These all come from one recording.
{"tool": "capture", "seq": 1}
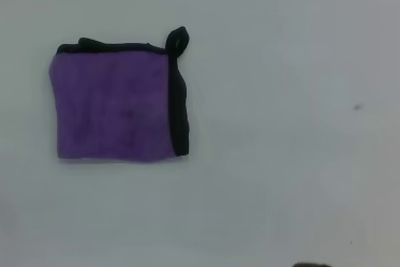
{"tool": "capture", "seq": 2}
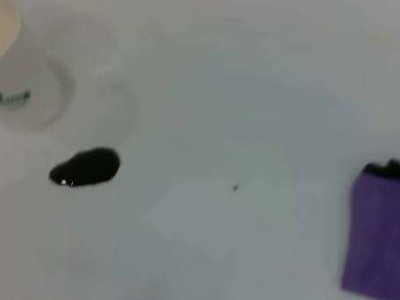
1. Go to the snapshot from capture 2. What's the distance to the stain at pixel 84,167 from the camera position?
53.0 centimetres.
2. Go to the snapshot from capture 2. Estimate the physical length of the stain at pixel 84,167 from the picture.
I'd say 7.2 centimetres.
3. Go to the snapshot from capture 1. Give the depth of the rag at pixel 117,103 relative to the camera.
It's 57.0 centimetres away.
